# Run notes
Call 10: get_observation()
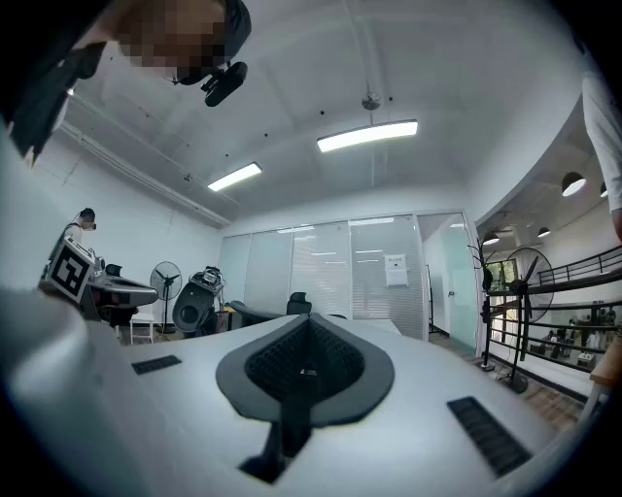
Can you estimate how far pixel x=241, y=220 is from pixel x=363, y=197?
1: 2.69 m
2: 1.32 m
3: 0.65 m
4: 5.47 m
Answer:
1
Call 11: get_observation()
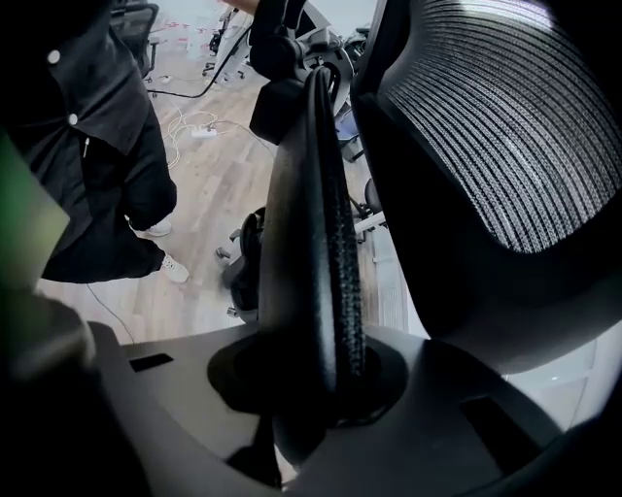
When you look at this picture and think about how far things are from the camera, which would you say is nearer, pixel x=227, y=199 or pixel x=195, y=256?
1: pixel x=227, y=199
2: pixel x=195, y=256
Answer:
2
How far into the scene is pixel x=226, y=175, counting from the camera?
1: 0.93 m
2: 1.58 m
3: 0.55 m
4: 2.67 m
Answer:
1
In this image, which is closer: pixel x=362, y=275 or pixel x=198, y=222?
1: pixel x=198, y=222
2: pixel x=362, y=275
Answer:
1
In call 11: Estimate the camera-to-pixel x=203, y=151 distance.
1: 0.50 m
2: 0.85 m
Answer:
2
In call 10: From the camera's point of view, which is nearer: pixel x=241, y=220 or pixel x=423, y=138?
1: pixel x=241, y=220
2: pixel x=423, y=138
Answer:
2
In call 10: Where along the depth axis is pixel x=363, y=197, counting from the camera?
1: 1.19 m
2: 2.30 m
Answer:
2
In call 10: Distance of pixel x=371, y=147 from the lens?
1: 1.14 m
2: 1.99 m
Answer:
2
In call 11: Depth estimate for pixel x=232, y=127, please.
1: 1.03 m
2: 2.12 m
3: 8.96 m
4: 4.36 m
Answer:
1
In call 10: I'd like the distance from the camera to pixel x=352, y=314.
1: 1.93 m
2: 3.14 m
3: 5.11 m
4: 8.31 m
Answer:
1
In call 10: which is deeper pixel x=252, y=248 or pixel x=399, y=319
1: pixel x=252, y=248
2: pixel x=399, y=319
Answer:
1
